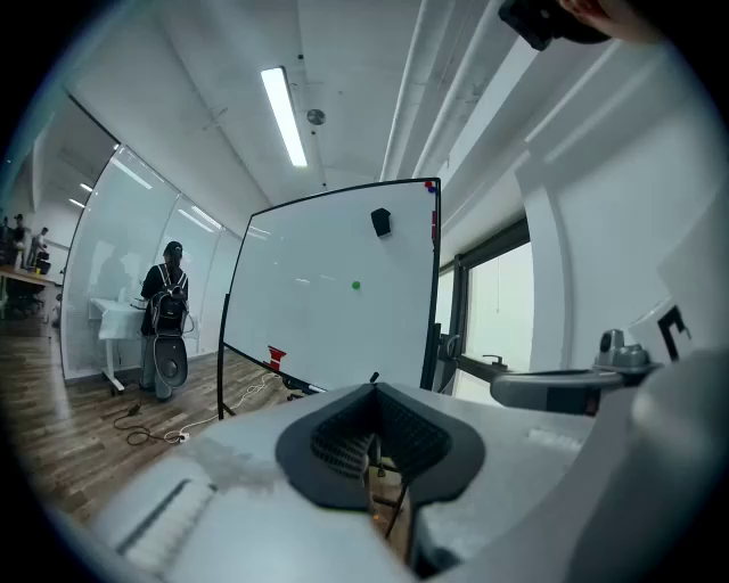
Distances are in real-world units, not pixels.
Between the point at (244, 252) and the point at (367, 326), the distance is 0.926 m.
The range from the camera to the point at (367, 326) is 0.578 m.
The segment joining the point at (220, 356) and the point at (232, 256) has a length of 2.914 m.
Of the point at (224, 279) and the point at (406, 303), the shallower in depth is the point at (406, 303).
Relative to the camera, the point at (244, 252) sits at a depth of 0.930 m.
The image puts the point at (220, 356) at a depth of 0.863 m.
